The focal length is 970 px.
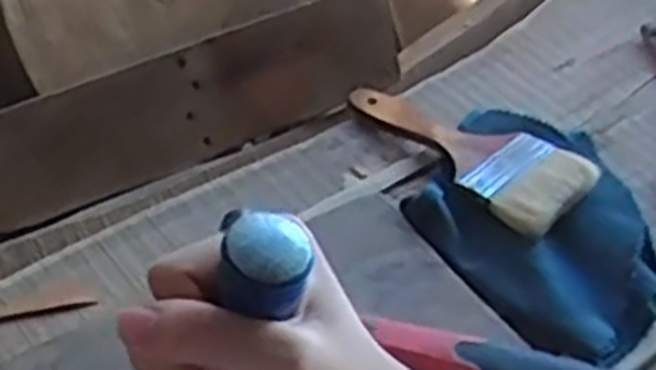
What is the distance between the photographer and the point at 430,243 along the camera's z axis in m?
0.607

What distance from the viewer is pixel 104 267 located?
1.937 feet

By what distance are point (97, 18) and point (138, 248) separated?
18.3 centimetres

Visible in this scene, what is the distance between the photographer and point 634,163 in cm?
70.4

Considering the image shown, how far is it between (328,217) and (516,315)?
5.21 inches

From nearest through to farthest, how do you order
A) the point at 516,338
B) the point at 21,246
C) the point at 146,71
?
1. the point at 516,338
2. the point at 21,246
3. the point at 146,71

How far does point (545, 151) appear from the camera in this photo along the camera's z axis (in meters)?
0.644

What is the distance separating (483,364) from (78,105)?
32.9cm

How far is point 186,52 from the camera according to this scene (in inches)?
27.75

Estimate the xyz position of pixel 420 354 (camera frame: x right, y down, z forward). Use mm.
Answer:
(49, 91, 522)

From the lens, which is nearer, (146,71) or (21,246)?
(21,246)

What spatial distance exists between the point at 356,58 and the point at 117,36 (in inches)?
7.28

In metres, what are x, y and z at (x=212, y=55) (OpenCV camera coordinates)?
(-0.085, -0.095, 0.711)

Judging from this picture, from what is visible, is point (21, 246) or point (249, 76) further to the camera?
point (249, 76)

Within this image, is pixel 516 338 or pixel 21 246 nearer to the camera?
pixel 516 338

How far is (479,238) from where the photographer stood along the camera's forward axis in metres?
0.608

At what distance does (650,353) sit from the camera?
1.888 ft

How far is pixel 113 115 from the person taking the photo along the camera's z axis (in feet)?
2.220

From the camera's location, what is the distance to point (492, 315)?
0.570 meters

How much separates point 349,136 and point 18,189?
0.233 m

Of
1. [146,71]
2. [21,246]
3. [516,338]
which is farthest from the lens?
[146,71]

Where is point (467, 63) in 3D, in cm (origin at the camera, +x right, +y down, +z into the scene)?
(11.1, -9.7, 78.3)

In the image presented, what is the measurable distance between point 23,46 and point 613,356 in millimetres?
428
